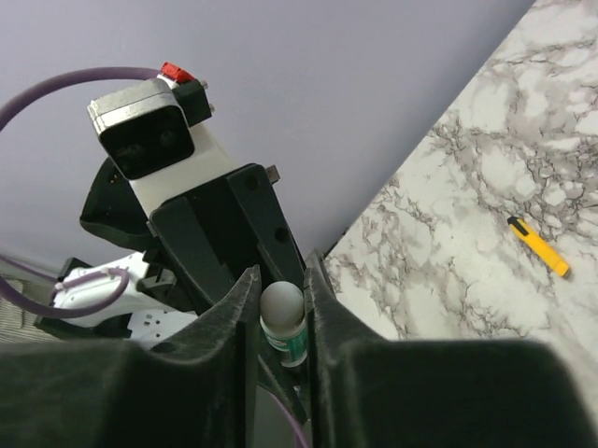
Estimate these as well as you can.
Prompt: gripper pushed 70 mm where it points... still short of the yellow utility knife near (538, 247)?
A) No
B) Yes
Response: B)

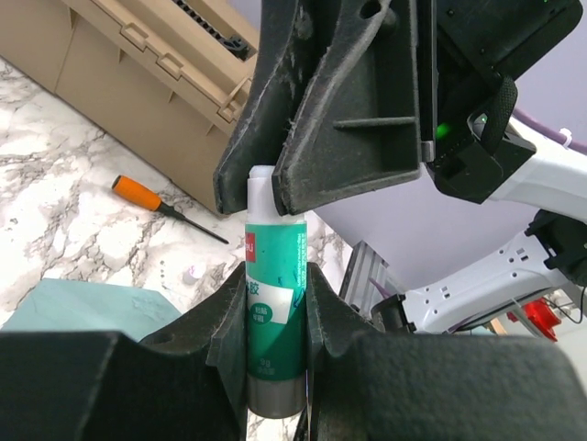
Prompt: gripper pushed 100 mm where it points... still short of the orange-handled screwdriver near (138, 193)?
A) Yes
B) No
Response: A)

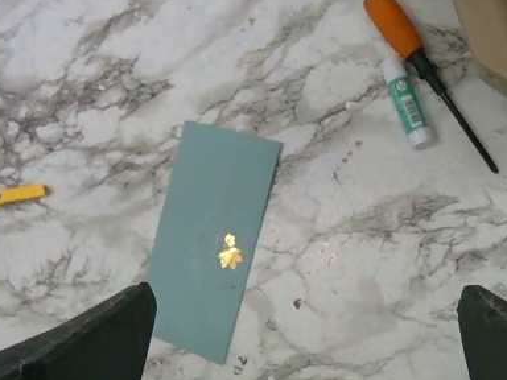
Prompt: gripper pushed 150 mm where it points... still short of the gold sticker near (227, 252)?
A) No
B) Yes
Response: B)

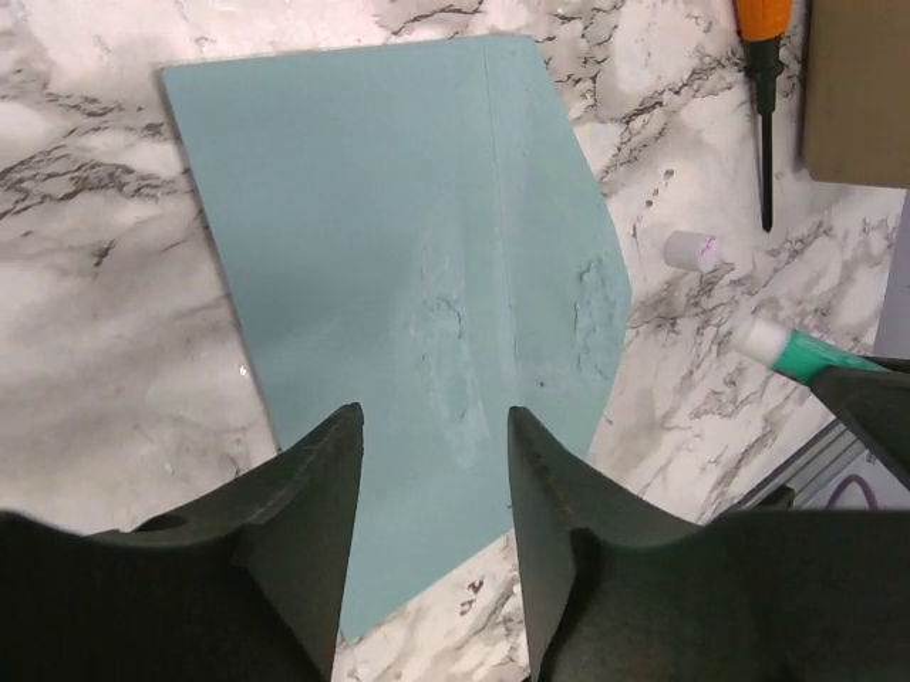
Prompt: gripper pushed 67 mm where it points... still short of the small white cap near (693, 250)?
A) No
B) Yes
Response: B)

